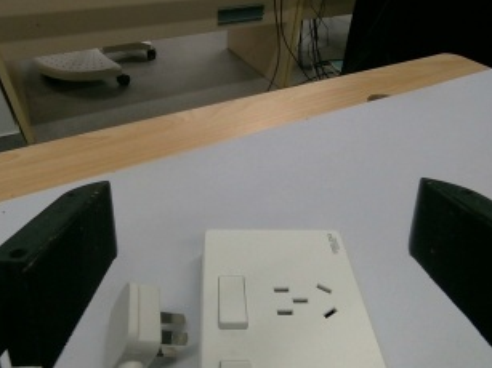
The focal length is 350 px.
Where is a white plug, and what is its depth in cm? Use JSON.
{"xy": [140, 341], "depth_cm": 15.3}
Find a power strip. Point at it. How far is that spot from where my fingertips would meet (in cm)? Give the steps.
Where the fingertips would meet: at (254, 199), depth ~ 11.4 cm
Power strip: at (284, 314), depth ~ 17.5 cm
Forward = object depth - fingertip depth = 17.5 - 11.4 = 6.1 cm
Right of the fingertips ~ 2.0 cm
Down from the fingertips ~ 6.2 cm
Distance = sqrt(forward**2 + right**2 + down**2) = sqrt(6.1**2 + 2.0**2 + 6.2**2) = 8.9 cm
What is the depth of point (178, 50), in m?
1.983
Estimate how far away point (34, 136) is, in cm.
130.6
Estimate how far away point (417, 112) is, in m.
0.381
